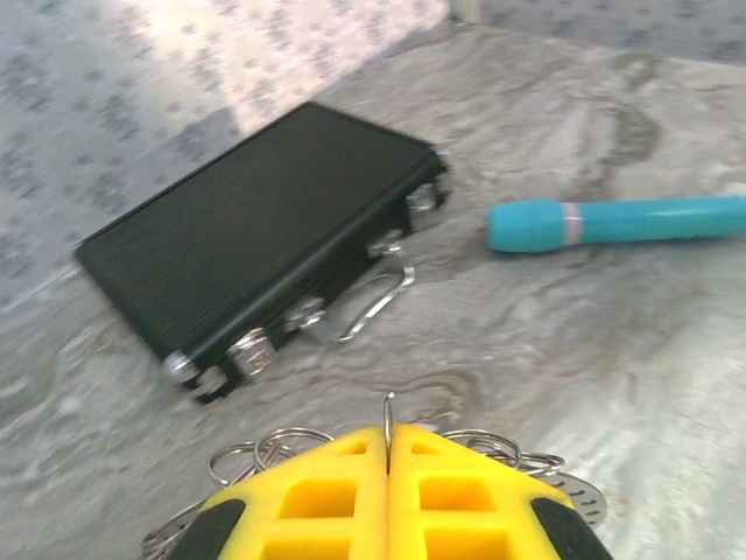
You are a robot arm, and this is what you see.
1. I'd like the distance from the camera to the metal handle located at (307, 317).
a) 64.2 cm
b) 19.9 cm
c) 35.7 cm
c
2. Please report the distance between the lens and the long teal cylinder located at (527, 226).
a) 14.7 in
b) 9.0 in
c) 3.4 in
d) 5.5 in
a
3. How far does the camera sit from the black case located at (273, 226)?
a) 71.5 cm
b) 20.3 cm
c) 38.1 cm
c
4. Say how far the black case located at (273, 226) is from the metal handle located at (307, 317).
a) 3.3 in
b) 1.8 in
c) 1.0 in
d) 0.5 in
a
